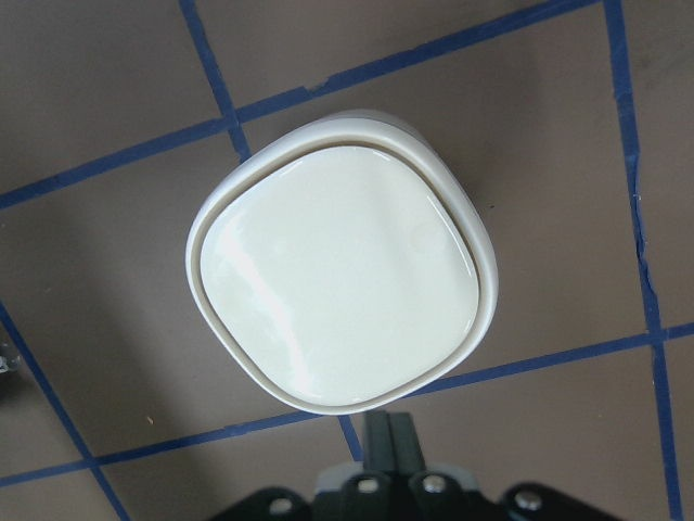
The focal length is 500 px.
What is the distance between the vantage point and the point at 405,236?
21.0 cm

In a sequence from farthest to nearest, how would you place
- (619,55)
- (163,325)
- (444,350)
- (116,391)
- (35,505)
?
(35,505) → (116,391) → (163,325) → (619,55) → (444,350)

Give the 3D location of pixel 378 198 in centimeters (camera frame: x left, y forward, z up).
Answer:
(-1.0, 20.6, 2.4)

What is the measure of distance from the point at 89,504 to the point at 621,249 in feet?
1.674

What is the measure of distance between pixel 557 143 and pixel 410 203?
16.5cm

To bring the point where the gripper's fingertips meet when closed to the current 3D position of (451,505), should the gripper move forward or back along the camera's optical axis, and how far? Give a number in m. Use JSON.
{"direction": "back", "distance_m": 0.054}

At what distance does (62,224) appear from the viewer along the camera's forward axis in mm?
366

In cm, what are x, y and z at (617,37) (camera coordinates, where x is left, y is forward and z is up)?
(-15.7, 29.6, 13.0)

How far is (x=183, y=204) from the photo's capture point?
1.162 ft

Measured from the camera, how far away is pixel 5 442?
45.0 centimetres

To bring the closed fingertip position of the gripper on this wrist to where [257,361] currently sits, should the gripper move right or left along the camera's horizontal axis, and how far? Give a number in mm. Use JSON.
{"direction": "left", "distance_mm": 57}

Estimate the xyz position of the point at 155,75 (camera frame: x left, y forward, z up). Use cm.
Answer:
(12.8, 32.3, 11.7)

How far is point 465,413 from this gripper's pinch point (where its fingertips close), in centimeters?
26.0

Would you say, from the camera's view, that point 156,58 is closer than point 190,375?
Yes

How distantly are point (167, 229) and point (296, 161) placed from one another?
19.6 cm

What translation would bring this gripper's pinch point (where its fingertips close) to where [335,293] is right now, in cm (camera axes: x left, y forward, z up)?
(1.9, 6.3, 4.4)

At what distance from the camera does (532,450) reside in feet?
1.336

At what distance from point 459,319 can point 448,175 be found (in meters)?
0.064

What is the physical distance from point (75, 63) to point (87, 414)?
0.286m

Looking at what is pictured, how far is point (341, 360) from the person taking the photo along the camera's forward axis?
235 millimetres

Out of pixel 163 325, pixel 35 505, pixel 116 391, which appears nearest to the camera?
pixel 163 325

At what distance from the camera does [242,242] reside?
217 millimetres

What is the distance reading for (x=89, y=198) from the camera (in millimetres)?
358

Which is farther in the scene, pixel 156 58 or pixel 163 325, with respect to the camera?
pixel 163 325

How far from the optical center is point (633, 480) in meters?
0.410

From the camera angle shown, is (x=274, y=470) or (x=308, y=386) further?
(x=274, y=470)

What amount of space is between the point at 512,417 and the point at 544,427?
0.090 feet
